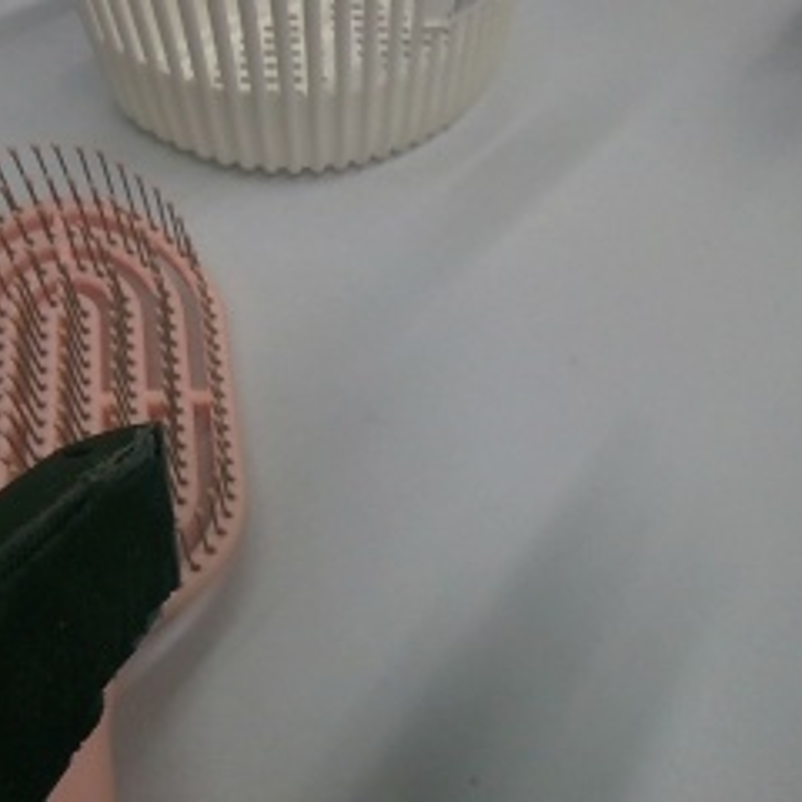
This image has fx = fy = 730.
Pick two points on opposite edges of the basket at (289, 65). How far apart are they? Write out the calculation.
Physical span ≈ 11.7 cm
Opposite edges: (111, 86), (482, 86)
Span in pixels = 482 - 111 = 371 px
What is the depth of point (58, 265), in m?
0.183
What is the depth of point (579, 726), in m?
0.153
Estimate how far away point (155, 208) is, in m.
0.219
